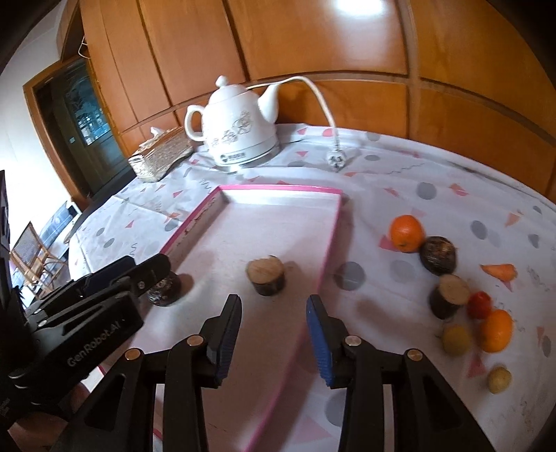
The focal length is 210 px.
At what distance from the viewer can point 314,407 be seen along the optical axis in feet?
0.40

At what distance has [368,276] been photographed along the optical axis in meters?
0.19

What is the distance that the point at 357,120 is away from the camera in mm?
368

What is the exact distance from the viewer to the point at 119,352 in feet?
0.53

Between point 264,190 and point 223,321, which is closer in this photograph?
point 223,321

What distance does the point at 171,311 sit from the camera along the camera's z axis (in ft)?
0.67

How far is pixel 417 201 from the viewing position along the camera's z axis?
242 millimetres

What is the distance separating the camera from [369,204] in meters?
0.25

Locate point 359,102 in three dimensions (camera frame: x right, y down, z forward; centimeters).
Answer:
(17.4, -28.2, 33.6)

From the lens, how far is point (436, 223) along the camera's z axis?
0.21 metres

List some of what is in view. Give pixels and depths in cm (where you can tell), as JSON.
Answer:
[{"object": "white electric kettle", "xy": [240, 132], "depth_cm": 35.2}, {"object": "red fruit", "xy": [480, 304]}, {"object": "dark round fruit", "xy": [166, 289], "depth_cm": 20.0}, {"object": "pink-rimmed tray", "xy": [278, 188], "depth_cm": 27.5}]

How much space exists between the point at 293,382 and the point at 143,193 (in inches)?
21.63

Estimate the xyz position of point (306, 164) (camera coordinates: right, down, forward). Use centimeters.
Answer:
(5.9, -13.8, 35.6)

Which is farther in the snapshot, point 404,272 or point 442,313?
point 404,272

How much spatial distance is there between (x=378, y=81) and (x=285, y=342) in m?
0.45

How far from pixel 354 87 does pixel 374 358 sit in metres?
0.45

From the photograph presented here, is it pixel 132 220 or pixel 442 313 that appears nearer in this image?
pixel 442 313

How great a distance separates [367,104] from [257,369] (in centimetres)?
46.2
